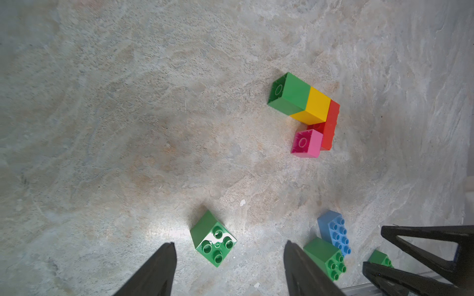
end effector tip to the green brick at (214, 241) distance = 0.07 meters
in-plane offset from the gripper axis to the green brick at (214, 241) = left: 0.01 meters; down: 0.05 meters
